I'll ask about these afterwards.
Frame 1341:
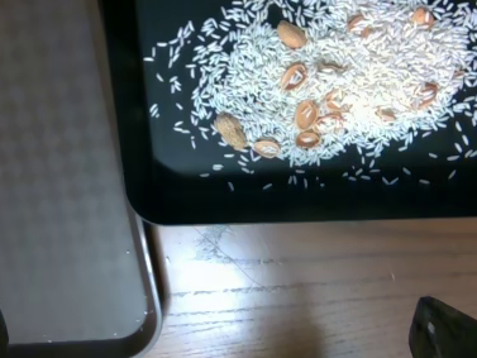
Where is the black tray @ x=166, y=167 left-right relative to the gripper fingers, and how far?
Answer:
2.6 cm to the left
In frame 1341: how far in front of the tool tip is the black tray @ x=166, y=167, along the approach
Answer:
20.5 cm
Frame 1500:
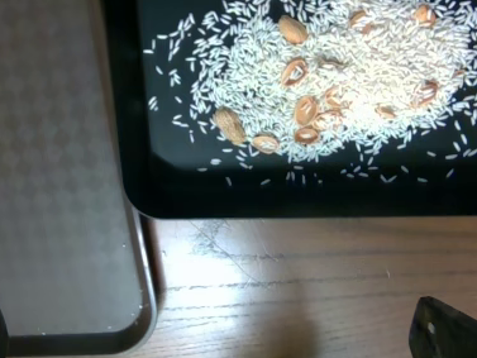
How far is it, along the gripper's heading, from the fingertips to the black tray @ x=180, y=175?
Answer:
20.2 cm
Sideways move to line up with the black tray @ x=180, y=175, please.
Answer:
1.6 cm to the left
